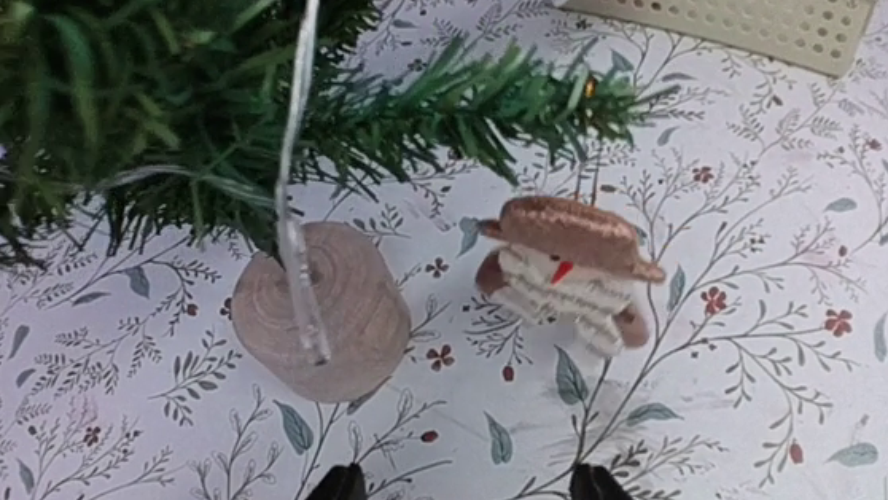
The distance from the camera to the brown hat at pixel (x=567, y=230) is 6.3in.
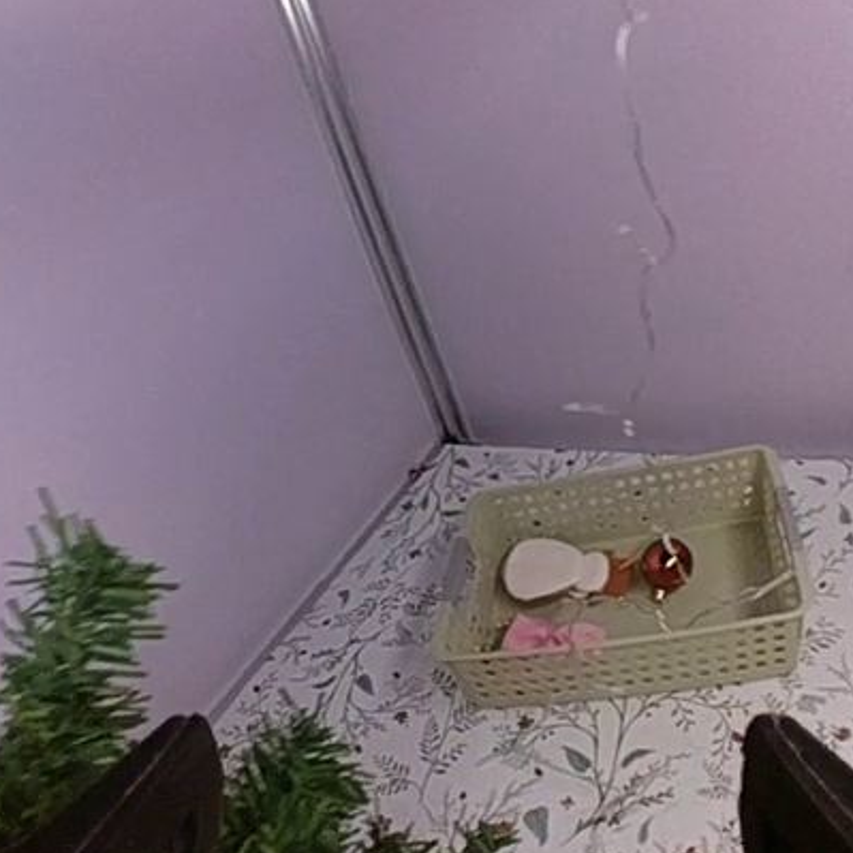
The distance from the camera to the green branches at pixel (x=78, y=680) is 6.4in.
